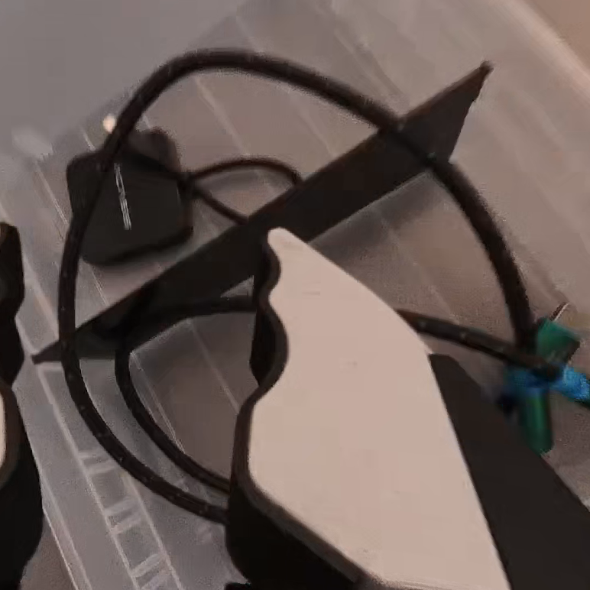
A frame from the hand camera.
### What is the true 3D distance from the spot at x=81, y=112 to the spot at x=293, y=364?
roughly 285 millimeters

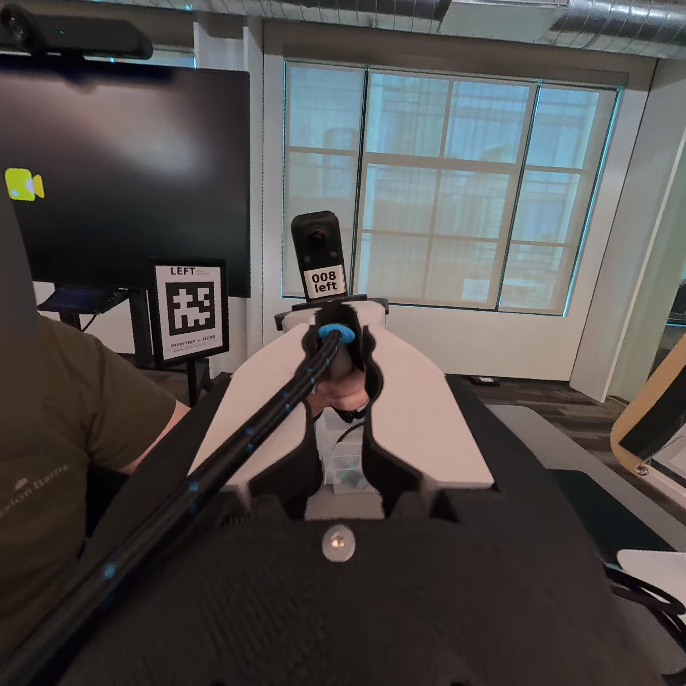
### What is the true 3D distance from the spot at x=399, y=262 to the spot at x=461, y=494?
roughly 3040 millimeters

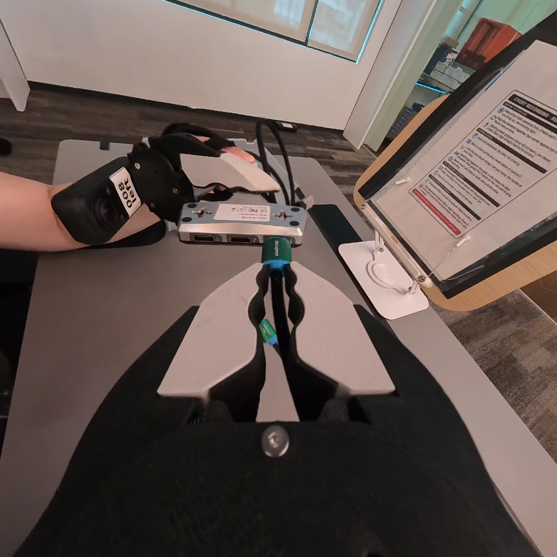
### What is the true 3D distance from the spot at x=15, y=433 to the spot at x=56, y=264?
roughly 246 millimeters

